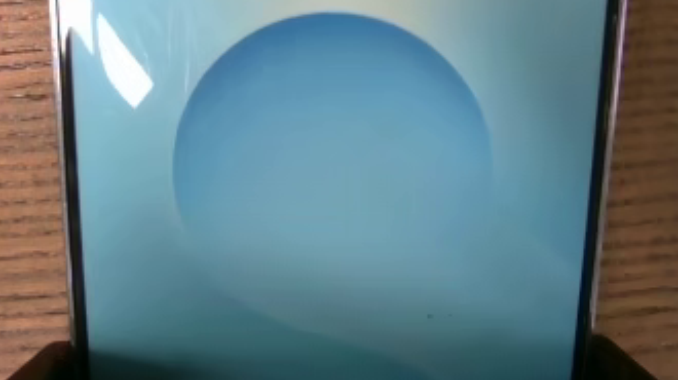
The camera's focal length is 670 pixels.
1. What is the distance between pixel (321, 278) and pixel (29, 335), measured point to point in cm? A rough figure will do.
5 centimeters
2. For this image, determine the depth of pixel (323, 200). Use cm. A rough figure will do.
8 centimeters
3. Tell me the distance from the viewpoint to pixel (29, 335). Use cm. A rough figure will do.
10 centimeters
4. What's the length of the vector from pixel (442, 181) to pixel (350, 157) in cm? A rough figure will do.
1 centimeter
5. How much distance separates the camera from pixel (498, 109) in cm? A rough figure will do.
8 centimeters
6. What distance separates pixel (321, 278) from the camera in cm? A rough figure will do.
8 centimeters
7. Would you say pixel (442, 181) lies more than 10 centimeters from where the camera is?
No
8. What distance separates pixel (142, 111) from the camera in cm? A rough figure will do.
8 centimeters
